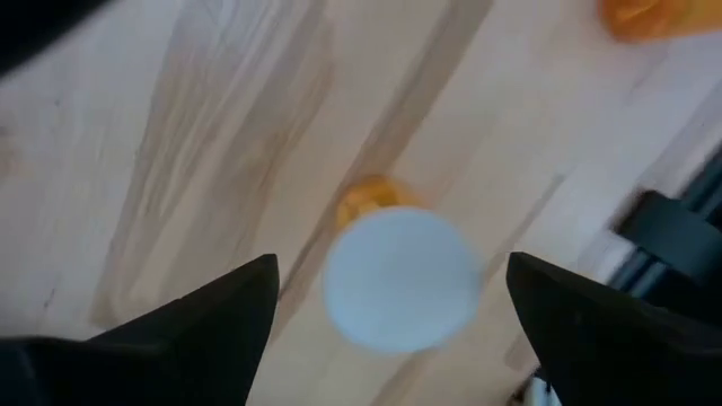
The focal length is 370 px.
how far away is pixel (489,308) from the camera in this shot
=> 19.0 centimeters
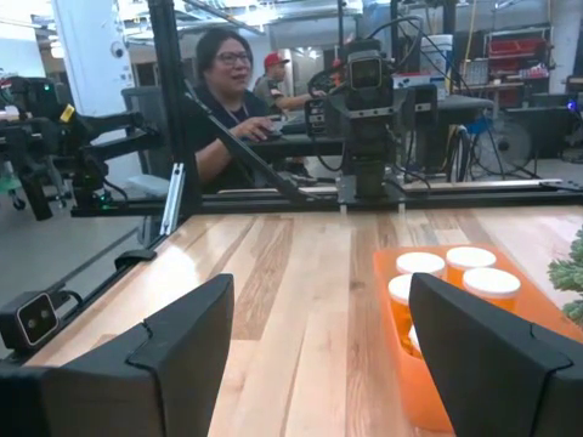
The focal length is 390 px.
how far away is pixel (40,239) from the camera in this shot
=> 297.7 centimeters
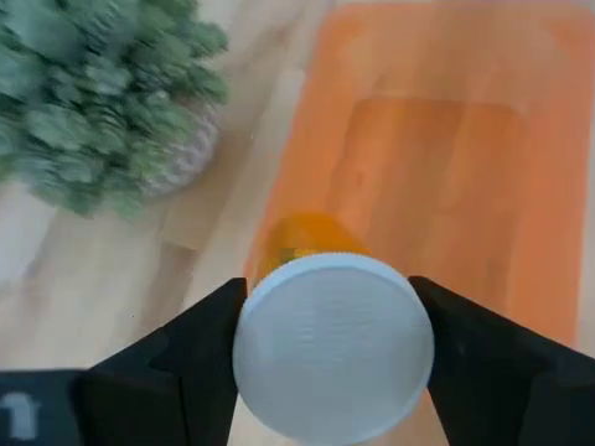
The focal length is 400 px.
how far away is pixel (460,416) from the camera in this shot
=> 7.8 centimeters
